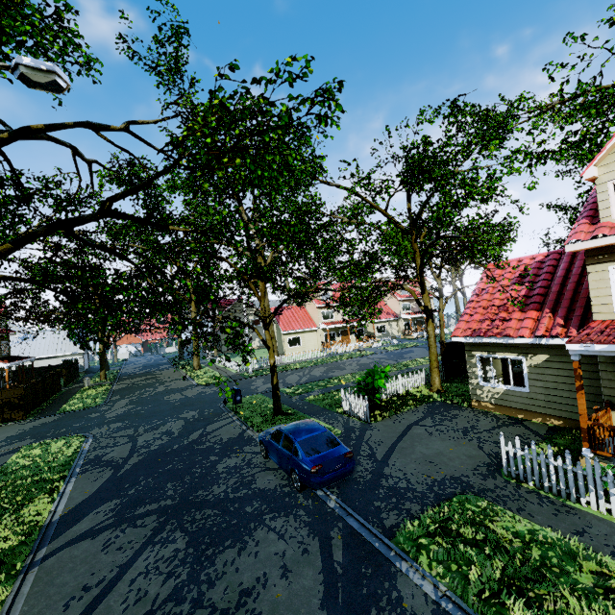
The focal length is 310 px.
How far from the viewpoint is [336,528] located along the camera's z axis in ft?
24.3

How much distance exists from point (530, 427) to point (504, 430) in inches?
37.6

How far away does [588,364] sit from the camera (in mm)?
10352

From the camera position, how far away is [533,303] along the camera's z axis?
12203 mm

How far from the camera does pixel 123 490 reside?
10195 millimetres

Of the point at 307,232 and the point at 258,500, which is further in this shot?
the point at 307,232

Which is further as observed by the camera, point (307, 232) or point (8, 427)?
point (8, 427)

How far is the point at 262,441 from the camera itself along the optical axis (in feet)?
37.4

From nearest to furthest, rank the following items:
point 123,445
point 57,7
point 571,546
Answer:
point 57,7
point 571,546
point 123,445

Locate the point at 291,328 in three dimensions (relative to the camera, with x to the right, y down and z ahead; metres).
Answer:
(-2.06, 2.69, 40.00)

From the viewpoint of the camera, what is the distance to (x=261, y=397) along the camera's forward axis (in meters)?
20.5

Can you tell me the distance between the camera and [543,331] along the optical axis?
11.0 m

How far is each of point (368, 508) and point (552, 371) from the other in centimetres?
859

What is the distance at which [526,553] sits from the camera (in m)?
6.01

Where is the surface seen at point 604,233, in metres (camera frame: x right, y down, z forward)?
(8.41, -2.11, 8.70)

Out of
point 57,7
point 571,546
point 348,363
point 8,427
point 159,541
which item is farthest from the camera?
point 348,363

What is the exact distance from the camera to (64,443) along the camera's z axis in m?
15.5

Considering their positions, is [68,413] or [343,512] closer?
[343,512]

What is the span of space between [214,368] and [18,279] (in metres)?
30.5

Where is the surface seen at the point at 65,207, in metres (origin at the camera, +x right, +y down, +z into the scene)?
(-8.90, -3.70, 11.32)

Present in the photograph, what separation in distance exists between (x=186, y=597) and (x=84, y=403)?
80.2 ft

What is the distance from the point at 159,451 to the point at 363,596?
10.7 metres

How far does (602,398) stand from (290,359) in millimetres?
27856
